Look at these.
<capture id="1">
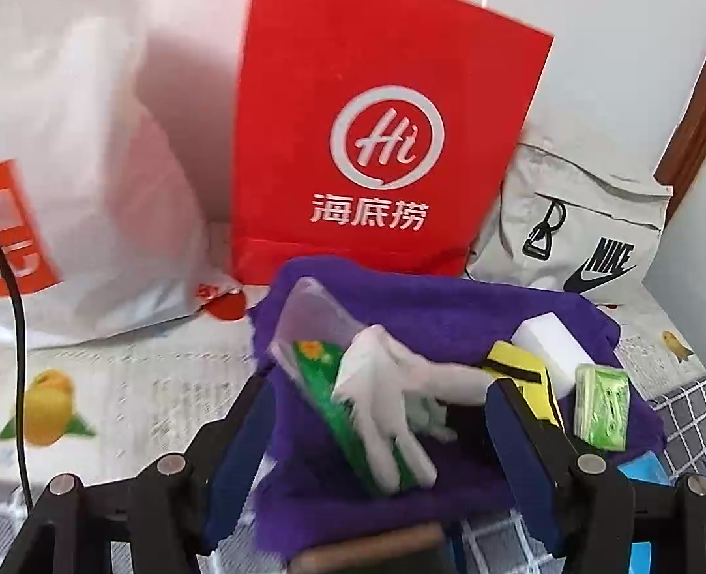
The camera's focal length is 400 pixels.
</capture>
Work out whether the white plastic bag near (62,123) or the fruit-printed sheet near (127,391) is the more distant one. fruit-printed sheet
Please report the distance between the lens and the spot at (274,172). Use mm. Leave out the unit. 291
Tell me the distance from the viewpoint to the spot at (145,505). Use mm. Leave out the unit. 61
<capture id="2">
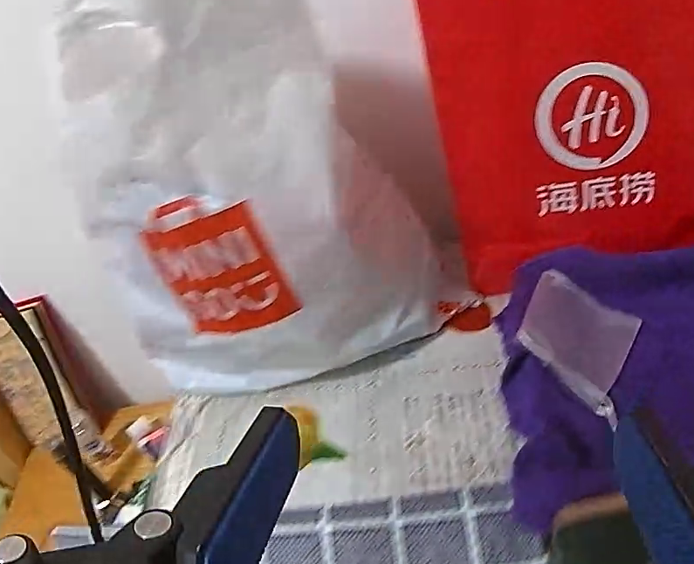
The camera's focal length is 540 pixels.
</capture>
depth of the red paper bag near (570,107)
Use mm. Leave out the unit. 345
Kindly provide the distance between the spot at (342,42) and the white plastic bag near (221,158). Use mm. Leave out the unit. 228
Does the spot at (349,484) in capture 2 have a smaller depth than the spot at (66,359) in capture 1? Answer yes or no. No
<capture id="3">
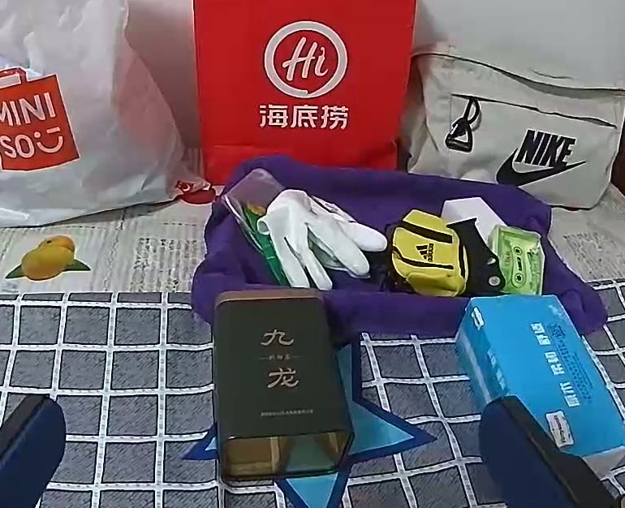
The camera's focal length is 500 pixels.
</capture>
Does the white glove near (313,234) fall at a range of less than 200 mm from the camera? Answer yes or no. No
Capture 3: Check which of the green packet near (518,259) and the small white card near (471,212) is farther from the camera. small white card
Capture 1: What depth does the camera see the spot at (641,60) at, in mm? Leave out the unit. 412
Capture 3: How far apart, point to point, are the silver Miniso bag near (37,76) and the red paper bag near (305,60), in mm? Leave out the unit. 265
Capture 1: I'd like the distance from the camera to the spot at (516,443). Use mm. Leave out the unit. 86
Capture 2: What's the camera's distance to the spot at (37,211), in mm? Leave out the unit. 586
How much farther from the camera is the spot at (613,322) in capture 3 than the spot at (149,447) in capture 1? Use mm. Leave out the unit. 214
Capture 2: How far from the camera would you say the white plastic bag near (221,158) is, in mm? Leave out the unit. 299
